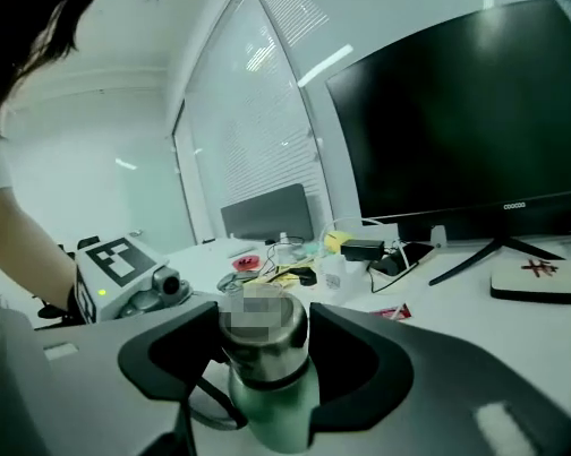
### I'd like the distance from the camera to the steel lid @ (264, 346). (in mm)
73 mm

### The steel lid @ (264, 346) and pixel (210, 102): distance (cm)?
151.1 cm

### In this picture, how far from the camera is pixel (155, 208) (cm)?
193.4 cm

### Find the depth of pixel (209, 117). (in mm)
1097 mm

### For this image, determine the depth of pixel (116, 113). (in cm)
143.6 cm

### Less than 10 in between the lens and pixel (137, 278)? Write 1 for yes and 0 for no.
1

